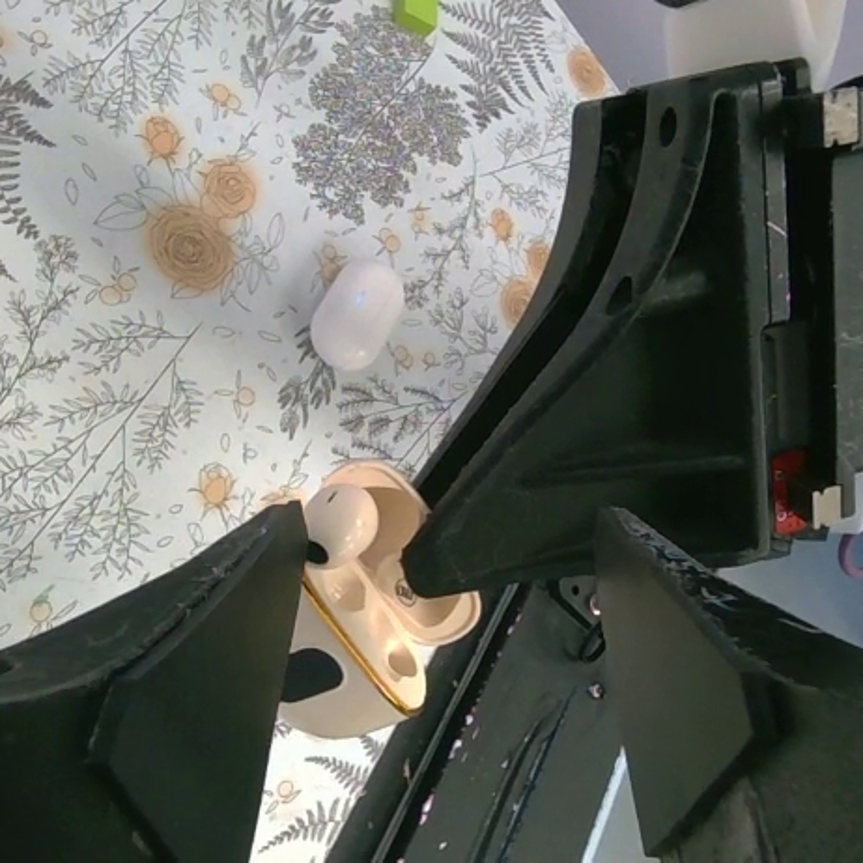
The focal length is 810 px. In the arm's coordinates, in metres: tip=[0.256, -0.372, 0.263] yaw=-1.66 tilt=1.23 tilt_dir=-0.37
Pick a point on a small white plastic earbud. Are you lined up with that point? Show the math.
Small white plastic earbud: pixel (340, 509)
Going straight down, the gripper lands at: (378, 536)
Gap right in the image ≈ -0.009 m
Gap up in the image ≈ 0.005 m
Image right, in the arm's axes = (cos(yaw), sin(yaw)) = (cos(-1.66), sin(-1.66)) = (-0.089, -0.996)
Image up, in the arm's axes = (-sin(yaw), cos(yaw)) = (0.996, -0.089)
Move = gap right × image right + gap up × image up = -0.009 × (-0.089, -0.996) + 0.005 × (0.996, -0.089) = (0.006, 0.009) m
Goal = tip + move = (0.256, -0.372) + (0.006, 0.009) = (0.262, -0.363) m
Length of the move = √(0.006² + 0.009²) = 0.011 m
Lined up (within 0.02 m)? 0.011 < 0.02, so yes
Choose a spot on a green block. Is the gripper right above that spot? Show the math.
Green block: pixel (417, 23)
Going straight down, the gripper lands at: (378, 536)
Gap right in the image ≈ 0.147 m
Gap up in the image ≈ 0.352 m
Image right, in the arm's axes = (cos(yaw), sin(yaw)) = (cos(-1.66), sin(-1.66)) = (-0.089, -0.996)
Image up, in the arm's axes = (-sin(yaw), cos(yaw)) = (0.996, -0.089)
Move = gap right × image right + gap up × image up = 0.147 × (-0.089, -0.996) + 0.352 × (0.996, -0.089) = (0.338, -0.178) m
Goal = tip + move = (0.256, -0.372) + (0.338, -0.178) = (0.594, -0.550) m
Length of the move = √(0.338² + (-0.178)²) = 0.382 m
Lined up (within 0.02 m)? 0.382 ≥ 0.02, so no
